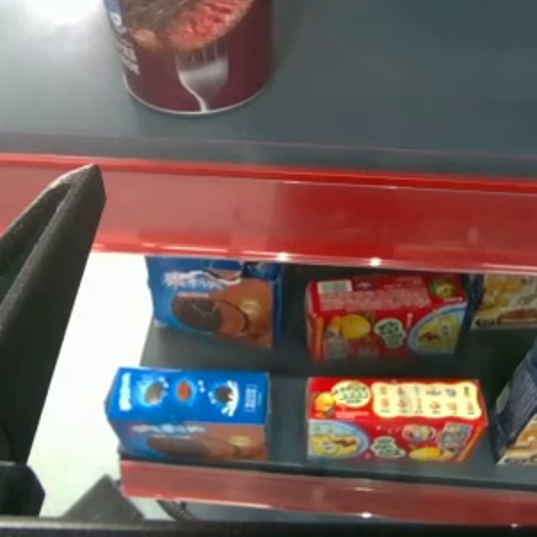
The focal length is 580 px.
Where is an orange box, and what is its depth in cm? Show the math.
Location: (386, 420)
Edge pixels: (308, 418), (485, 421)
Size in the image = sqrt((485 - 308)^2 + (421 - 418)^2) = 177 px
Physical size: about 14.6 cm
Distance = focal length * physical size / size in the image = 580 * 14.6 / 177 = 47.8 cm
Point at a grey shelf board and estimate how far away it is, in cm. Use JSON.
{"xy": [525, 36], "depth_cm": 26.8}
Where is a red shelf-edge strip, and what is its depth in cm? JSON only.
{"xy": [351, 217], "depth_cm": 22.7}
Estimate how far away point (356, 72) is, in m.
0.25
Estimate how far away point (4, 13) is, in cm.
28.6
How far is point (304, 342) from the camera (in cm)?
59.8
